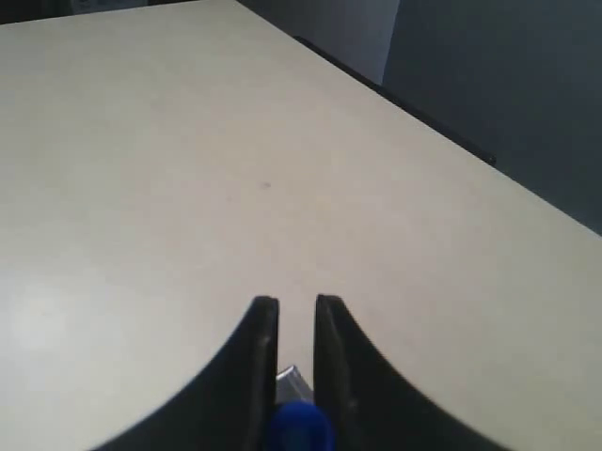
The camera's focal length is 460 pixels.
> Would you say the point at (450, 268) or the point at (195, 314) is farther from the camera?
The more distant is the point at (450, 268).
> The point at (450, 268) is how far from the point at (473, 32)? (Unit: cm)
Somewhere around 54.3 cm.
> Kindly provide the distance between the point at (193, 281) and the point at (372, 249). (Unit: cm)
approx 12.9 cm
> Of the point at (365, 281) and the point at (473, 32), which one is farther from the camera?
The point at (473, 32), it's more distant.
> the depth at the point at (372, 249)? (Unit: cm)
It's roughly 33.9 cm from the lens.
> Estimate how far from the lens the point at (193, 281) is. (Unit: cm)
30.3 cm.
